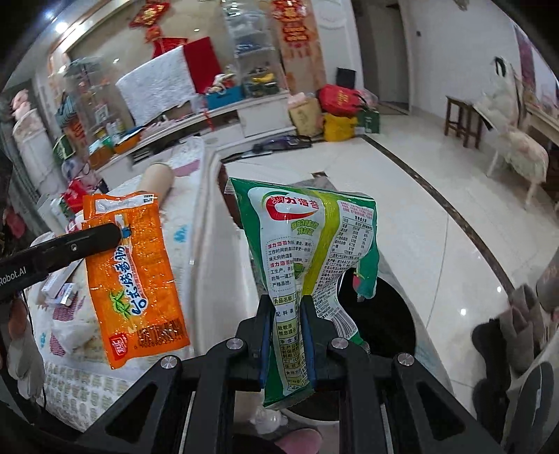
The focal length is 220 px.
The green-white foil seaweed packet at (307, 238) is how far from the camera? No need to be exact. Answer: Somewhere near 12 centimetres.
What is the distance between the spot at (406, 212) and the green-white foil seaweed packet at (307, 238), measured point to point? No need to be exact. Answer: About 107 centimetres, straight-line.
Quick one: depth of the spot at (382, 123)? No need to be exact. Answer: Around 200 centimetres.
Give me the depth of the spot at (266, 221). No need to be exact. Answer: I'd estimate 11 centimetres.
Tell me the distance from the viewpoint to the spot at (406, 212). No need to be exact. Answer: It's roughly 96 centimetres from the lens.
What's the distance between the spot at (382, 123) and the spot at (381, 200)? No need to be exact. Answer: ~165 centimetres
